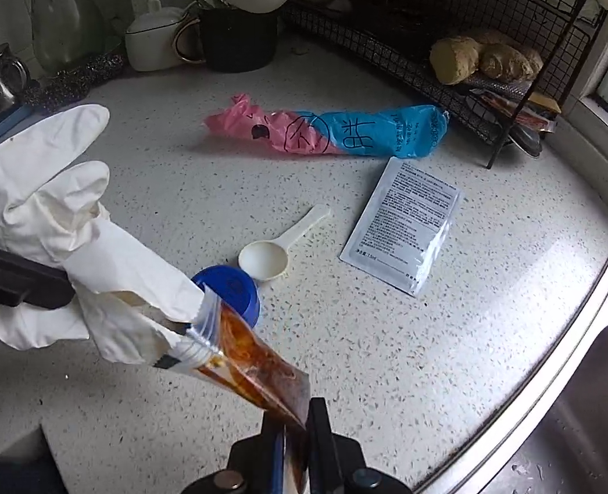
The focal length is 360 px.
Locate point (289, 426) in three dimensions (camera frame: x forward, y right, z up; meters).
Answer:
(0.095, -0.004, -0.053)

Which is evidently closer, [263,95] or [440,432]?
[440,432]

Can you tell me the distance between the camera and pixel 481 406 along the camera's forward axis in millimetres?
179

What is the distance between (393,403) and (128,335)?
14.4 cm

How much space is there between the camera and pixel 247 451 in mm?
83

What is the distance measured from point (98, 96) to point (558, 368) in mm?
550

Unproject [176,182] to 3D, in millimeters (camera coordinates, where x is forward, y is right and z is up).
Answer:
(283, -106, 57)

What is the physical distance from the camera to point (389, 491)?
0.063 metres

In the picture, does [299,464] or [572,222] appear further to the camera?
[572,222]

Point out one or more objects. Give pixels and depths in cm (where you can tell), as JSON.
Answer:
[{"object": "silver sachet", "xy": [407, 224], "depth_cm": 25.3}, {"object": "dark utensil cup", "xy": [239, 38], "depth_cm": 34.8}, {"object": "orange sauce packet", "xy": [256, 369]}, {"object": "white teapot", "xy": [154, 38], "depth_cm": 34.0}, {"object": "black wire rack", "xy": [465, 9]}, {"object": "blue lid", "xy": [233, 288], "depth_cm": 19.7}]

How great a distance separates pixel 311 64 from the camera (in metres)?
0.417

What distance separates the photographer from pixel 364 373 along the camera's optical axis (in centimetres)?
19.0

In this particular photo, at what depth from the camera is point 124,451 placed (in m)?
0.154

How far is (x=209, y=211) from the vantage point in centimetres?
26.3

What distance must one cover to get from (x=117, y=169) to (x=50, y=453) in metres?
0.246

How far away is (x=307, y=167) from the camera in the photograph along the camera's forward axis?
291 mm

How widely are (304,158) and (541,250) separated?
0.215 meters

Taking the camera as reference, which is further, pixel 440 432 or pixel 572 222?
pixel 572 222
